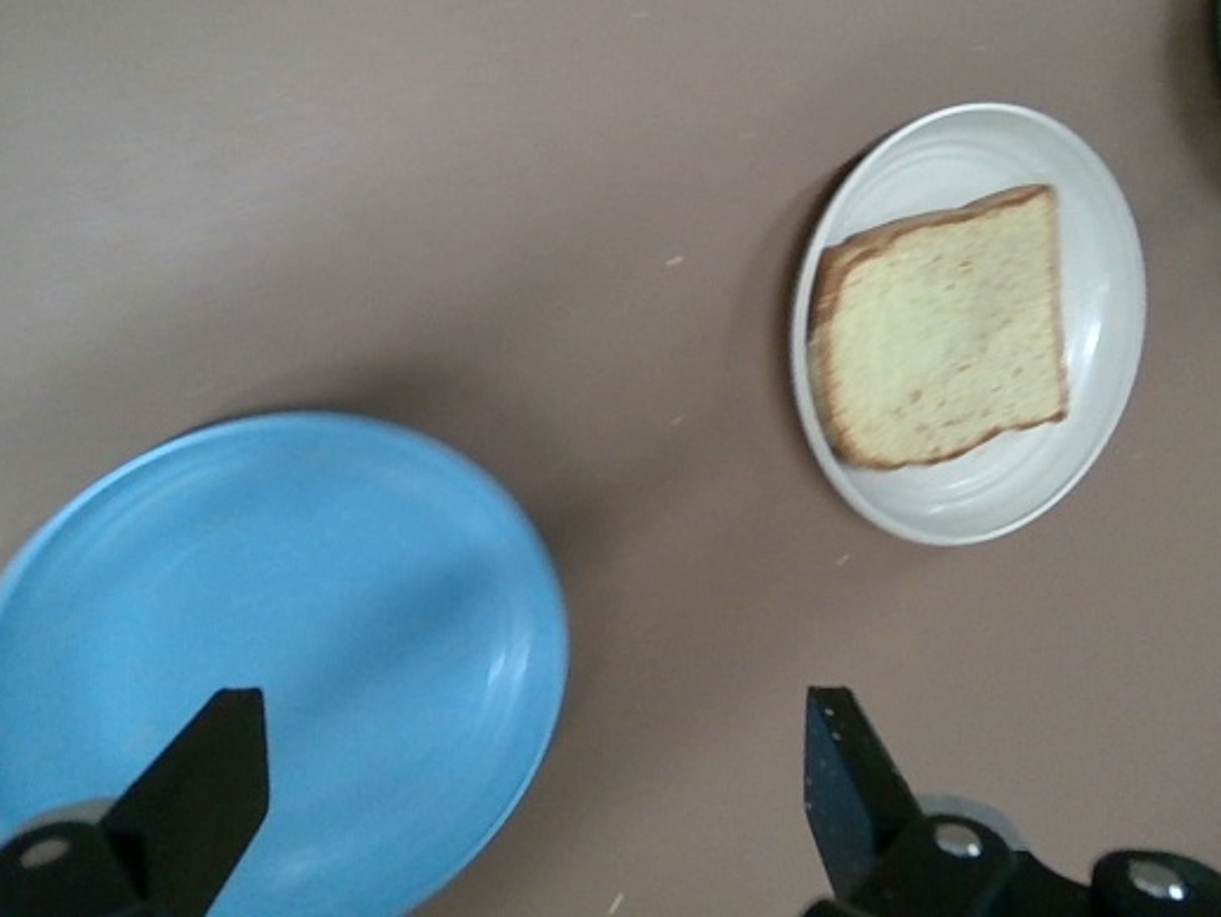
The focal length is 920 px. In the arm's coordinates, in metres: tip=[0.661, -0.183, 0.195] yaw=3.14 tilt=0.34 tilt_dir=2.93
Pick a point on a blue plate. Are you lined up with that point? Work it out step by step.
Blue plate: at (324, 562)
Going straight down, the gripper lands at: (404, 460)
Gap right in the picture ≈ -0.031 m
Gap up in the picture ≈ -0.037 m
Picture right, in the arm's axes = (cos(yaw), sin(yaw)) = (cos(3.14), sin(3.14)) = (-1.000, 0.002)
Picture up, in the arm's axes = (-sin(yaw), cos(yaw)) = (-0.002, -1.000)
Move = gap right * picture right + gap up * picture up = -0.031 * (-1.000, 0.002) + (-0.037) * (-0.002, -1.000) = (0.031, 0.037) m
New position = tip + move = (0.661, -0.183) + (0.031, 0.037) = (0.692, -0.146) m
Length of the move = sqrt(0.031^2 + 0.037^2) = 0.048 m
Lined up (within 0.02 m)? 0.048 >= 0.02, so no
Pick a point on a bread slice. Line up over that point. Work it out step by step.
Bread slice: at (936, 340)
Going straight down, the gripper lands at: (404, 460)
Gap right in the picture ≈ 0.240 m
Gap up in the picture ≈ 0.027 m
Picture right, in the arm's axes = (cos(yaw), sin(yaw)) = (cos(3.14), sin(3.14)) = (-1.000, 0.002)
Picture up, in the arm's axes = (-sin(yaw), cos(yaw)) = (-0.002, -1.000)
Move = gap right * picture right + gap up * picture up = 0.240 * (-1.000, 0.002) + 0.027 * (-0.002, -1.000) = (-0.240, -0.027) m
New position = tip + move = (0.661, -0.183) + (-0.240, -0.027) = (0.421, -0.210) m
Length of the move = sqrt((-0.240)^2 + (-0.027)^2) = 0.242 m
Lined up already (within 0.02 m)? 0.242 >= 0.02, so no
